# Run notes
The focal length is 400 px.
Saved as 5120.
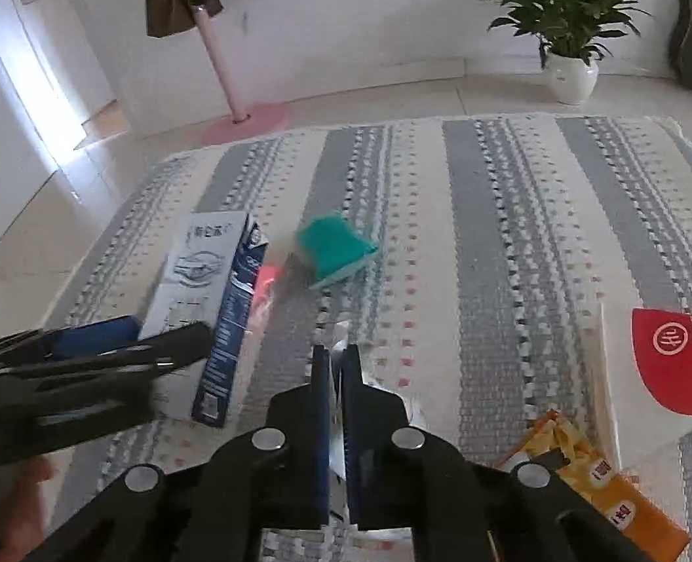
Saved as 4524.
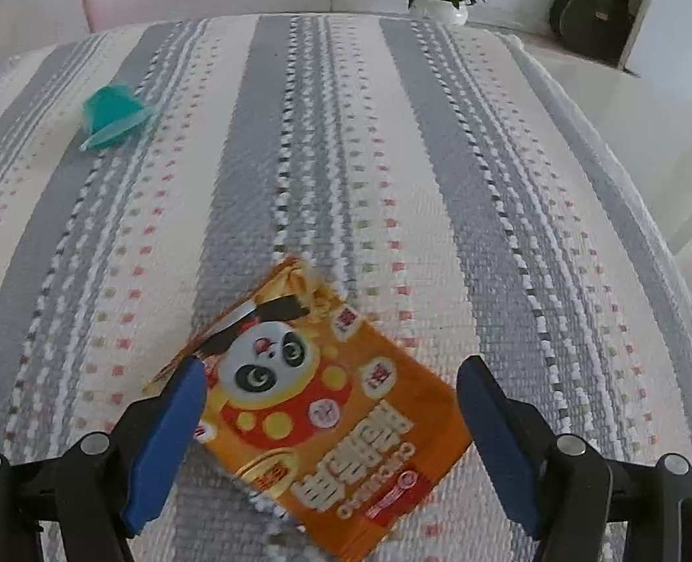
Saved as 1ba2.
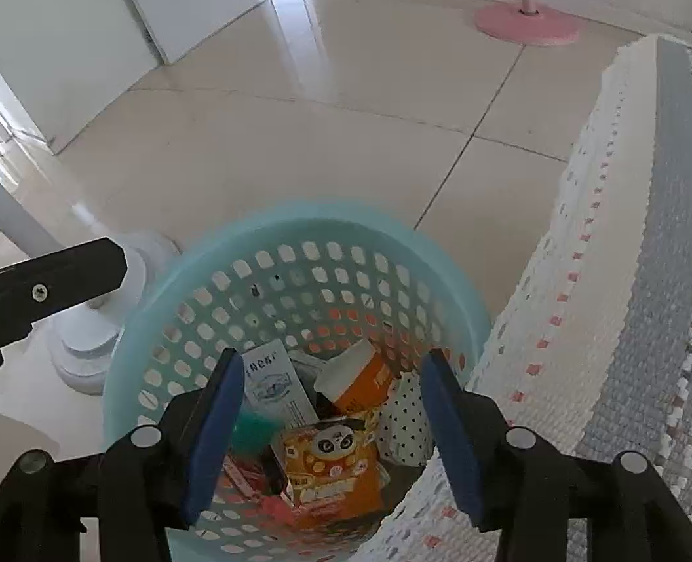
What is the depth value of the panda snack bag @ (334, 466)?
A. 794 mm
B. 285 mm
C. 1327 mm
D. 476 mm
B

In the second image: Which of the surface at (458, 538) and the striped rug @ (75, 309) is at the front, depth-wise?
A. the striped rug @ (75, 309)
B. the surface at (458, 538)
B

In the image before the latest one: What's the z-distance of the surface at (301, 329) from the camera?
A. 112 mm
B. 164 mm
B

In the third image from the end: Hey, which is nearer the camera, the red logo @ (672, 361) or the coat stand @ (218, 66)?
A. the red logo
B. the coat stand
A

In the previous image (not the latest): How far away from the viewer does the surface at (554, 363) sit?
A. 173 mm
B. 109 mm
A

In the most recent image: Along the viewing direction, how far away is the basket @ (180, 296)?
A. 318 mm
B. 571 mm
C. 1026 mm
A

